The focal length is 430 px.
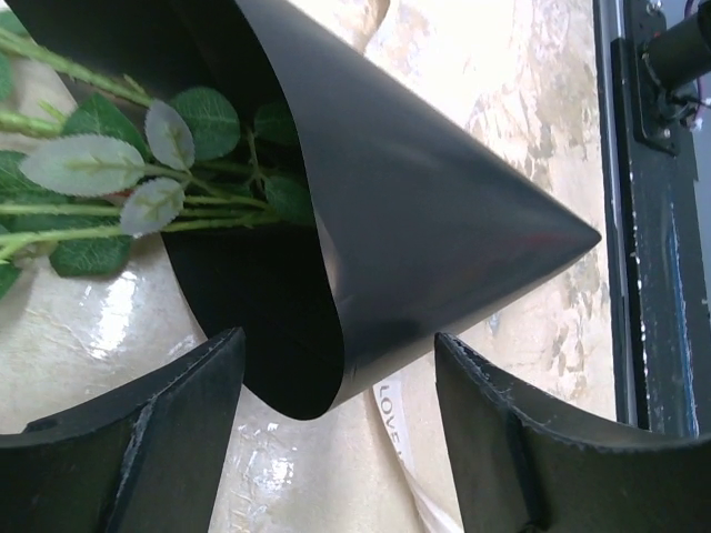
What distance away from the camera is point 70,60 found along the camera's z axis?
194 millimetres

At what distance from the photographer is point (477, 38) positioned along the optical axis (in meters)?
0.369

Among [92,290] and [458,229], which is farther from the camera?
[92,290]

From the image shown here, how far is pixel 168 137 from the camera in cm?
18.0

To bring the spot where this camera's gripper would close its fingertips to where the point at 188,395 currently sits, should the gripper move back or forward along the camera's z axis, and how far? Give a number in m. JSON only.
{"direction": "back", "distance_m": 0.050}

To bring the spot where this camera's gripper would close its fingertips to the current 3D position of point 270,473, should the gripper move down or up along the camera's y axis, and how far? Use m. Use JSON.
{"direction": "down", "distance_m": 0.080}

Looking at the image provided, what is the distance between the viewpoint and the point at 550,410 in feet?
0.271

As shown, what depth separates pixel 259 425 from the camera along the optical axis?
22.2cm

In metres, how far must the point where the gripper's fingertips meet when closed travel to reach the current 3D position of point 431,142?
0.080

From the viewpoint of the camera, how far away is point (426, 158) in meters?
0.154

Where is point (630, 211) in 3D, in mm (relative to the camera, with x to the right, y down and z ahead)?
(265, -58, 425)

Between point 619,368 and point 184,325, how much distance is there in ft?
1.160

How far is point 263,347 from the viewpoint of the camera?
0.197 meters

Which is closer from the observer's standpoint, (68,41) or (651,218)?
(68,41)

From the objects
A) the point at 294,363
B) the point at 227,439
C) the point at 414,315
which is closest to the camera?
the point at 227,439

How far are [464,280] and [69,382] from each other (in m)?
0.176

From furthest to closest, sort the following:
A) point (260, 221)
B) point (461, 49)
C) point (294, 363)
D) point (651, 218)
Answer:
point (651, 218), point (461, 49), point (260, 221), point (294, 363)

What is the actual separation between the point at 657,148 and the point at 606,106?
0.076 metres

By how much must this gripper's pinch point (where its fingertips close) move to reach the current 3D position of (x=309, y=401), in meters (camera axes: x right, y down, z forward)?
(-0.012, 0.026, 0.019)

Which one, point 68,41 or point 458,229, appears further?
point 68,41

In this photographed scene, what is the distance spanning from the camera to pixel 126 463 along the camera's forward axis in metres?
0.073

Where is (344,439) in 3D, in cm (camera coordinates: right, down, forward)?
(-1.0, 9.5, 24.2)

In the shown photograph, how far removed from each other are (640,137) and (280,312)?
43.9 cm

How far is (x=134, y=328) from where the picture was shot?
0.668 feet

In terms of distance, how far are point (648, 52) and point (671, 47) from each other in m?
0.024

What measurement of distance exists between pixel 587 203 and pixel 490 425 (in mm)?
371

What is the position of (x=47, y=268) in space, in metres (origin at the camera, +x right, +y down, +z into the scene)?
(-0.142, -0.001, 0.192)
